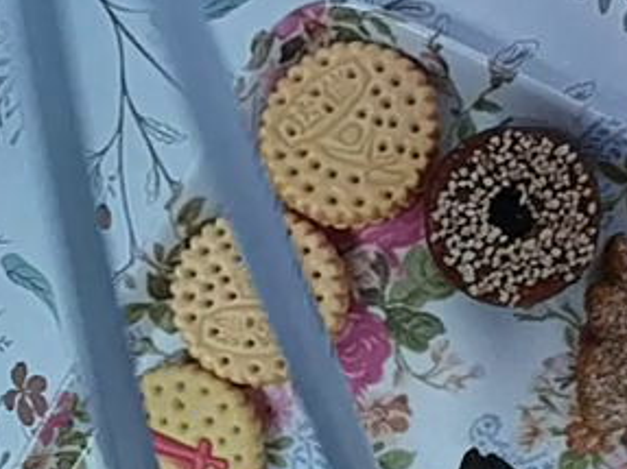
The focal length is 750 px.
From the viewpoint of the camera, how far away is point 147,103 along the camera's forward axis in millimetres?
223

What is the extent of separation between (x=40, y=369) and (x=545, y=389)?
5.92 inches

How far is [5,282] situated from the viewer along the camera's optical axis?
0.230 meters

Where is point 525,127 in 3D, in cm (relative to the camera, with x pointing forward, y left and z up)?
(17.4, -5.1, 2.5)

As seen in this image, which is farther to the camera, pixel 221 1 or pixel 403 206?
pixel 221 1

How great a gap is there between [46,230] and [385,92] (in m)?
0.116

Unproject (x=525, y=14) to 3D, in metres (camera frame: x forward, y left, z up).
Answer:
(0.195, -0.060, 0.059)

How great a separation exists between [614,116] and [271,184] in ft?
0.309

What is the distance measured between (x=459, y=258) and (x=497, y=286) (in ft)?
0.037

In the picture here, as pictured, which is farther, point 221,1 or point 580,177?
point 221,1

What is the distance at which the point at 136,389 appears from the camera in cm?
20.6

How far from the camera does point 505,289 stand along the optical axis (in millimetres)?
172

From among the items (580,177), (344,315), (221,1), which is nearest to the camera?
(580,177)

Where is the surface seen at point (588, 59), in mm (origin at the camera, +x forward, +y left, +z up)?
(190, -76, 45)

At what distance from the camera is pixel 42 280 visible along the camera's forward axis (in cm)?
22.7

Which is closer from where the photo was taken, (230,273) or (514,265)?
(514,265)

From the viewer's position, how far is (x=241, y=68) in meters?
0.216

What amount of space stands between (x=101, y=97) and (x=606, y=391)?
0.561 feet

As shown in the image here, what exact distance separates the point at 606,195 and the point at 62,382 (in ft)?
0.548

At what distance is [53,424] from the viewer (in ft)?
0.670

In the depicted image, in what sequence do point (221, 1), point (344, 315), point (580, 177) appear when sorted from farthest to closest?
1. point (221, 1)
2. point (344, 315)
3. point (580, 177)

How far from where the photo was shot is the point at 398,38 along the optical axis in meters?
0.190

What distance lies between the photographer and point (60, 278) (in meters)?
0.225
